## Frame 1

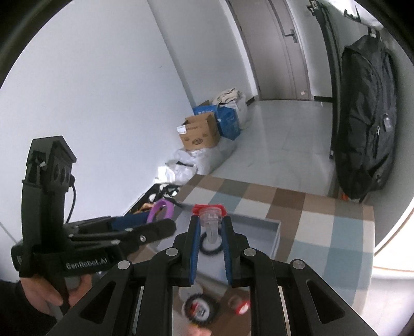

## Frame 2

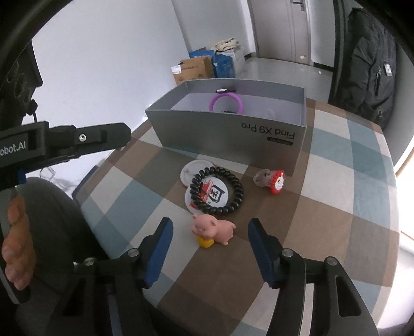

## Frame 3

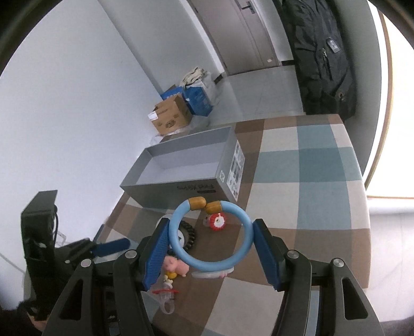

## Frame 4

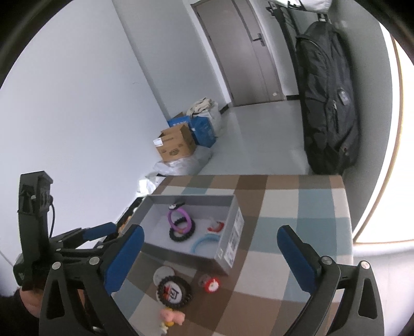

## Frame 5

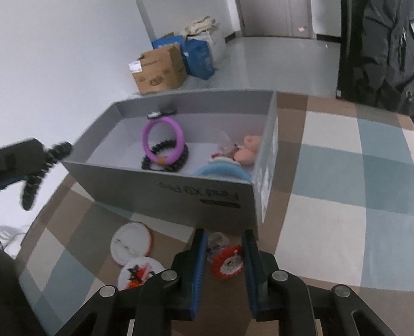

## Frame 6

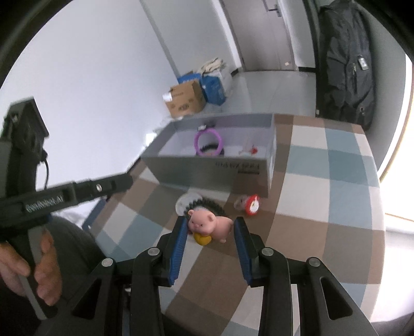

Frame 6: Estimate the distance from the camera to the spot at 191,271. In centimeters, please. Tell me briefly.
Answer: Depth: 15.0 cm.
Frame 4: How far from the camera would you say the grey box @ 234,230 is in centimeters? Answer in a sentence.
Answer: The camera is 20.5 cm from the grey box @ 234,230.
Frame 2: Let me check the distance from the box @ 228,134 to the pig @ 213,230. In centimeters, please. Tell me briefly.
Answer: ~8.9 cm
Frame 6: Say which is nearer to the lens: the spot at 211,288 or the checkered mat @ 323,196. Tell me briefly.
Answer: The spot at 211,288, I think.
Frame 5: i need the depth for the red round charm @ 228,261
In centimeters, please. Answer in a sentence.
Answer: I'd estimate 11.0 cm.
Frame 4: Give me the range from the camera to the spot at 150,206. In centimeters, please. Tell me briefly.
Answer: Depth: 29.7 cm.
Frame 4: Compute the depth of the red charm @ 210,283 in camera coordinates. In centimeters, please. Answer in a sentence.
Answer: The camera is 16.8 cm from the red charm @ 210,283.
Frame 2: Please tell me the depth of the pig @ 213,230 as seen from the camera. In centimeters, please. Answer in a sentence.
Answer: It's 11.6 cm away.
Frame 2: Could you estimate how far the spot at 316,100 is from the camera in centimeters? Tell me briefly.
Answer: Estimated at 22.9 cm.
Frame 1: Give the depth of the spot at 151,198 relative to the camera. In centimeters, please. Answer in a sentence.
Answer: It's about 105.4 cm away.
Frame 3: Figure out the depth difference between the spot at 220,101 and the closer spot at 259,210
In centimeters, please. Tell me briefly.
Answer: Around 144.0 cm deeper.
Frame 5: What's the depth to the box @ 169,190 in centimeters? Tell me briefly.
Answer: Roughly 12.0 cm from the viewpoint.
